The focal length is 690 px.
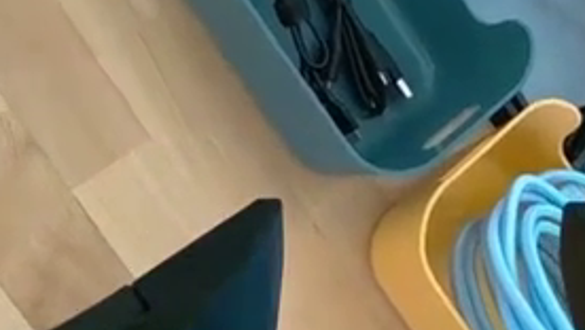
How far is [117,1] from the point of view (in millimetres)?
369

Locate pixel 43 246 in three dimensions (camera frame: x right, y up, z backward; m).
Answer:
(-0.113, -0.037, -0.333)

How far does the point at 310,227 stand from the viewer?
0.387 m

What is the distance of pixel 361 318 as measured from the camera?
15.25 inches

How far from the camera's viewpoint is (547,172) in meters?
0.366

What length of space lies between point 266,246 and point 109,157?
27.4cm

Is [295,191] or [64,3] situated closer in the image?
[64,3]

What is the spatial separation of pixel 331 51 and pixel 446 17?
0.249 feet

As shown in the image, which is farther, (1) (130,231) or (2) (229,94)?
(2) (229,94)

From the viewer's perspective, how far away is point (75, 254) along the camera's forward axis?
0.338 metres

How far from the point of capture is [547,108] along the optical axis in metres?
0.374

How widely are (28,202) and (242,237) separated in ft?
0.883

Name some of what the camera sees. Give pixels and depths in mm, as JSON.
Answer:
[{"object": "yellow bin", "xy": [484, 288], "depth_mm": 325}]

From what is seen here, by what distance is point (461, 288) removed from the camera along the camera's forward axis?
1.083 feet

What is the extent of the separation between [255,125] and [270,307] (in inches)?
11.43

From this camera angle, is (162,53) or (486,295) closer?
(486,295)

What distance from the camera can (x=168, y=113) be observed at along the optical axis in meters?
0.368

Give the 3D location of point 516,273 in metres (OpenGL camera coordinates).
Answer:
(0.103, -0.050, -0.312)
